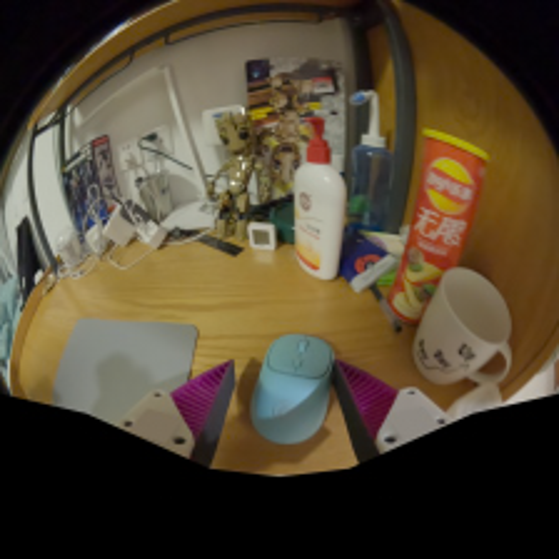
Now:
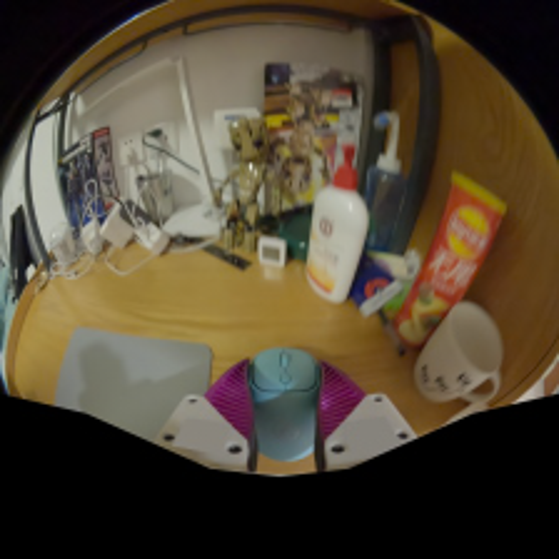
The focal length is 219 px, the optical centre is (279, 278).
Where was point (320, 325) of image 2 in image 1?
[309, 303]
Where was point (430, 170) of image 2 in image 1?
[414, 143]
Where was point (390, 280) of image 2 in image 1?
[382, 255]
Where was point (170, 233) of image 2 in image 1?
[168, 228]
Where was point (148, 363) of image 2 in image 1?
[140, 344]
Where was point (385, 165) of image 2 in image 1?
[369, 143]
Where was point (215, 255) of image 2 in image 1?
[210, 245]
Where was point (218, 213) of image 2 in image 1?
[212, 206]
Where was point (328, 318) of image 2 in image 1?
[317, 295]
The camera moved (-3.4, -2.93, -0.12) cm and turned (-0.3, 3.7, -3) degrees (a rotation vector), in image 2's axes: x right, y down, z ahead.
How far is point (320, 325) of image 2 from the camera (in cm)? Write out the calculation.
Match in image 1: (309, 303)
Lens distortion: small
With the camera's turn undone = (309, 303) rotated by (0.3, -3.7, 3) degrees = (293, 303)
Parallax in x = 293 - 320 = -27 px
Pixels from centre = 293 - 279 = 14 px
Depth = (focal length × move right - pixels from centre × move ahead) / parallax = (219 × (-3.4) - 14 × (-0.12)) / (-27) = (-744.6 - (-1.68)) / (-27) = -742.92 / (-27) = 27.5 cm
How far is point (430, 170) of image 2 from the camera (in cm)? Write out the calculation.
Match in image 1: (414, 143)
Lens distortion: too large to triangulate
Estimated depth ≈ 24.7 cm
